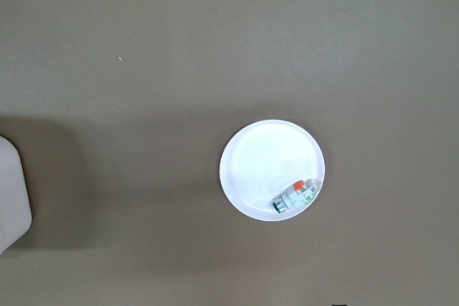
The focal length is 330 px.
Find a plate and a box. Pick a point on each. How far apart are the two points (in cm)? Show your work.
Plate: pixel (259, 167), depth ≈ 58.5 cm
Box: pixel (2, 193), depth ≈ 50.9 cm
Gap in the image plane ≈ 40.9 cm
Depth gap = 58.5 − 50.9 = 7.6 cm
Total distance = √(gap in the image plane² + depth gap²) = √(40.9² + 7.6²) = 41.6 cm
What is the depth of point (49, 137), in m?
0.567
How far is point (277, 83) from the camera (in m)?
0.543
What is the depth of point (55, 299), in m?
0.678
